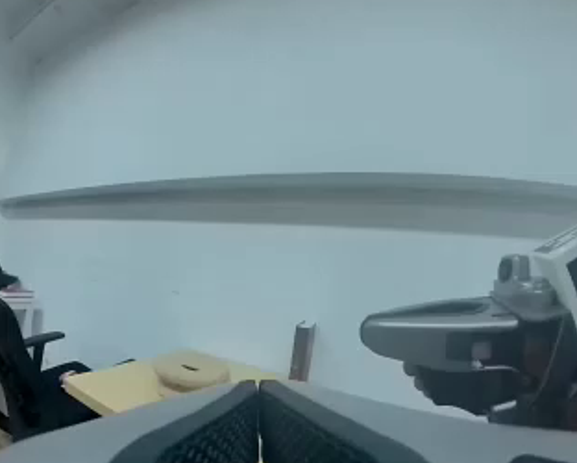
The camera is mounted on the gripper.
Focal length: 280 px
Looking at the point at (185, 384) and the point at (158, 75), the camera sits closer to the point at (185, 384).
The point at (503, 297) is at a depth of 0.18 m.
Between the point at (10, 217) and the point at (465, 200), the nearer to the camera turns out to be the point at (465, 200).
